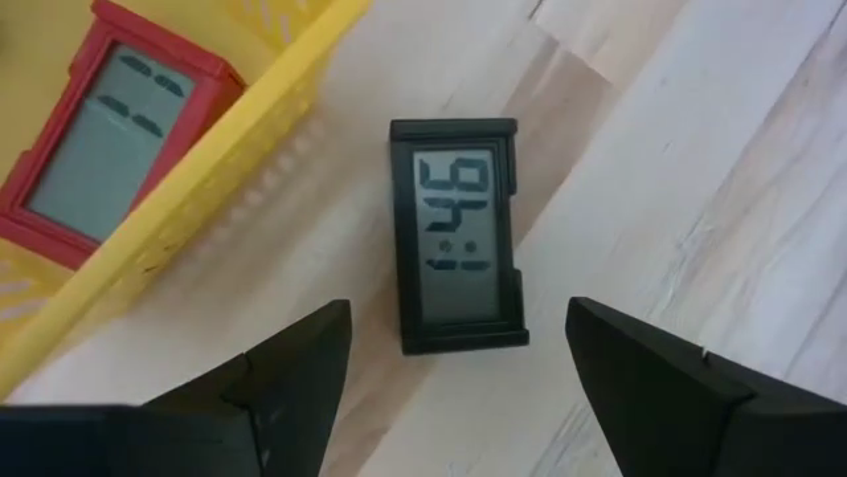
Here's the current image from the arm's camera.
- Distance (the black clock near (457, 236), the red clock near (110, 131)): 9.3 cm
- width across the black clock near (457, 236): 3.2 cm
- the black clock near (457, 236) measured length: 6.2 cm
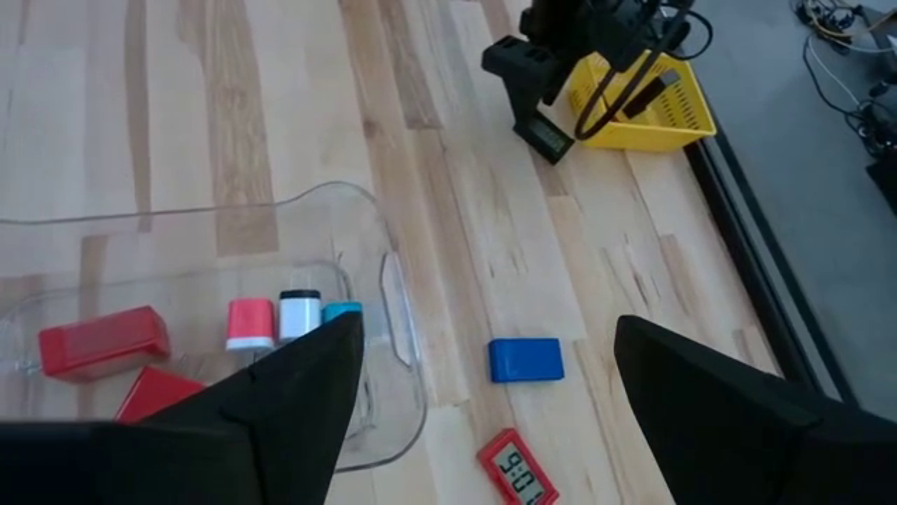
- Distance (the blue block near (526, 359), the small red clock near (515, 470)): 8.7 cm
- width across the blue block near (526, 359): 3.6 cm
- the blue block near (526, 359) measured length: 6.5 cm
